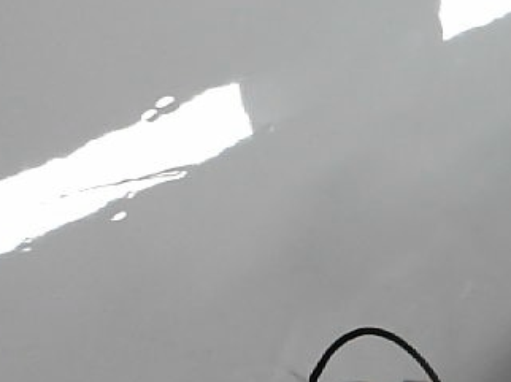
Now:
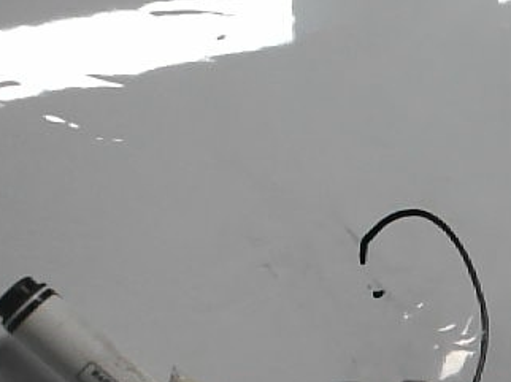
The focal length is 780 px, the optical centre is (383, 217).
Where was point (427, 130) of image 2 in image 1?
[354, 242]
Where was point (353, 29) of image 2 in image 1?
[254, 161]
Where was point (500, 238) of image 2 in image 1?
[455, 332]
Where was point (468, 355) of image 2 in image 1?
out of view
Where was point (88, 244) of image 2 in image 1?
out of view
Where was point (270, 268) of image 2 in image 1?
out of view
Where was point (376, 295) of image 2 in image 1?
out of view
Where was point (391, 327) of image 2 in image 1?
out of view
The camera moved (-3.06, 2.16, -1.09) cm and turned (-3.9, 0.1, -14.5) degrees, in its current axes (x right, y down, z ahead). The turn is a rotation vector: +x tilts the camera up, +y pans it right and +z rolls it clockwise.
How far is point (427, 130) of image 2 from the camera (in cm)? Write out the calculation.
Match in image 1: (354, 242)
Lens distortion: small
Corrected for the turn = (354, 242) rotated by (3.9, -0.1, 14.5) degrees = (354, 181)
Disparity in x = 354 - 427 = -73 px
Pixels from centre = 354 - 383 = -29 px
Depth = (focal length * move right - pixels from centre * move ahead) / disparity = (780 * (-3.06) - (-29) * (-1.09)) / (-73) = (-2386.8 - 31.61) / (-73) = -2418.41 / (-73) = 33.1 cm
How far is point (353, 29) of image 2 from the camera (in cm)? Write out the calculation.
Match in image 1: (254, 161)
Lens distortion: small
Corrected for the turn = (254, 161) rotated by (3.9, -0.1, 14.5) degrees = (277, 77)
Disparity in x = 277 - 353 = -76 px
Pixels from centre = 277 - 383 = -106 px
Depth = (focal length * move right - pixels from centre * move ahead) / disparity = (780 * (-3.06) - (-106) * (-1.09)) / (-76) = (-2386.8 - 115.54) / (-76) = -2502.34 / (-76) = 32.9 cm
